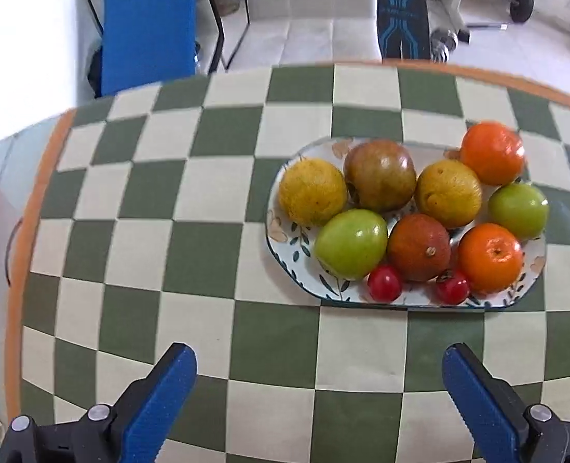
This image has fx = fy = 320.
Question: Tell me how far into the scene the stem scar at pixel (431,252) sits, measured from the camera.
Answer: 219 millimeters

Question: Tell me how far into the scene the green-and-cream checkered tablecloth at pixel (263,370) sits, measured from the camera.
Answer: 267 millimeters

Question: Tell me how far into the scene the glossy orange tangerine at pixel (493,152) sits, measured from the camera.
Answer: 230 millimeters

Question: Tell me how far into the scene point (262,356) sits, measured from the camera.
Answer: 271 millimeters

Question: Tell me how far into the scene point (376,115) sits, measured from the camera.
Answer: 336 millimeters

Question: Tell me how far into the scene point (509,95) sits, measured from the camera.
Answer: 329 millimeters

